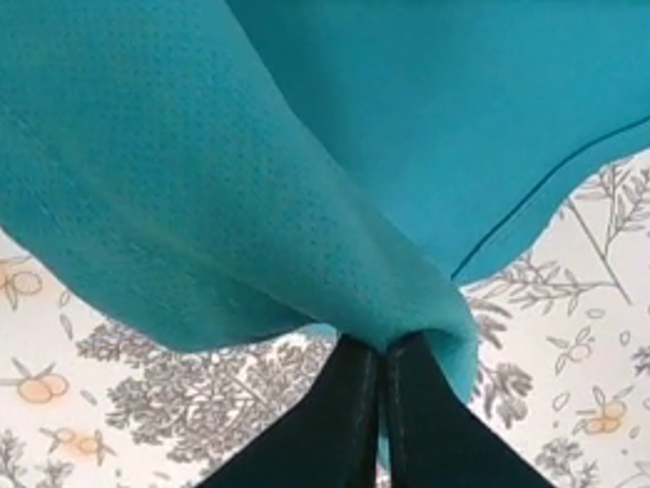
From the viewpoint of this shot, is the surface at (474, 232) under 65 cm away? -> Yes.
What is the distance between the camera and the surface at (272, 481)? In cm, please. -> Depth: 8.4 cm.
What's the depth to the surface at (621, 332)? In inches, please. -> Roughly 12.8 in.
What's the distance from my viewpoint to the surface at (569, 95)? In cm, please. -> Roughly 25.3 cm.
